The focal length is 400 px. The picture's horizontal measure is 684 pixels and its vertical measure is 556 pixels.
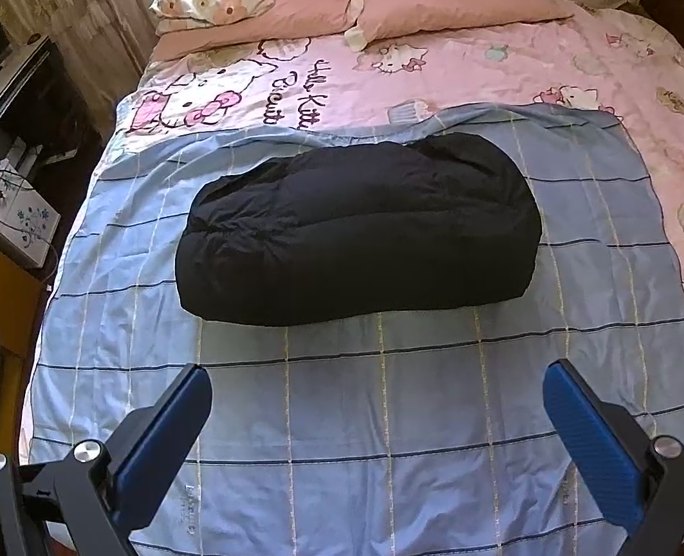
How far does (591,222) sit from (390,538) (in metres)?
0.630

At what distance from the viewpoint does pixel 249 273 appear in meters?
0.560

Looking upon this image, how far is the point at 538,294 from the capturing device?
584 mm

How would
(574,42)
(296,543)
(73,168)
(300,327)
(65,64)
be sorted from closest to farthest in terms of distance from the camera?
(296,543) < (300,327) < (574,42) < (65,64) < (73,168)

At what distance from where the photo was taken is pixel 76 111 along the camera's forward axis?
148.0 centimetres

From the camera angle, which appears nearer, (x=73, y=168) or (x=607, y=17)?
(x=607, y=17)

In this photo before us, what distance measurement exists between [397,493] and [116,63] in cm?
177.4

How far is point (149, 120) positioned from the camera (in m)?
0.932

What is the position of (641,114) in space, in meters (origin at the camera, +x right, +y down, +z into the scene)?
(0.732, -0.398, 0.704)

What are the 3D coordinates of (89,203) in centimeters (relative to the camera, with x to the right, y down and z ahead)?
(-63.3, -17.1, 82.8)

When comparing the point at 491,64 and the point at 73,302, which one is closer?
the point at 73,302

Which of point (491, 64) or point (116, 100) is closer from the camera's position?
point (491, 64)

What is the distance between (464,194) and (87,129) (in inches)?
75.01

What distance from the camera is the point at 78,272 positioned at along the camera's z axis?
73.9 cm

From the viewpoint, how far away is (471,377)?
21.74 inches

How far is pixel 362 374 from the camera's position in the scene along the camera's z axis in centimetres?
58.5

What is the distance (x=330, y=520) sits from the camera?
0.489 m

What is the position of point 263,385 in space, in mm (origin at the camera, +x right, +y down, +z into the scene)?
(-124, 167, 596)

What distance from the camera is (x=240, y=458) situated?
0.550 meters

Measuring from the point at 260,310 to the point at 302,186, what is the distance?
205mm

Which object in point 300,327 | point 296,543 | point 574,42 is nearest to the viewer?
point 296,543

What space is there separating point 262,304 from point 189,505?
351 millimetres

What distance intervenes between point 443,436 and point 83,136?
78.66 inches
